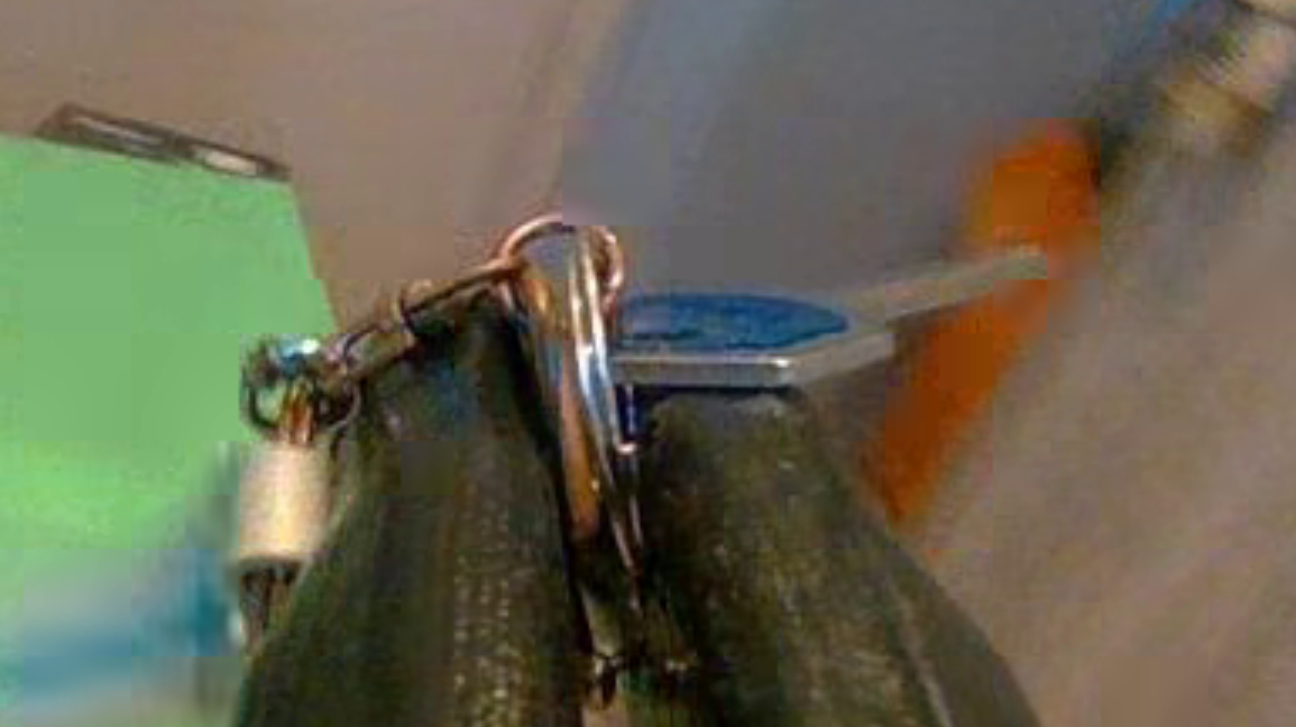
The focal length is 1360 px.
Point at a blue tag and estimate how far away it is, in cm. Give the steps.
Pixel: (698, 321)
Edge pixels: (621, 324), (849, 324)
Span in the image = 849 - 621 = 228 px
Physical span ≈ 1.4 cm
Distance = focal length · physical span / span in the image = 1360 · 1.4 / 228 = 8.4 cm
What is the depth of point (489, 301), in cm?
9.0
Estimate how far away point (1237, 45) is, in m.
0.676
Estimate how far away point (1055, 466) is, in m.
0.776
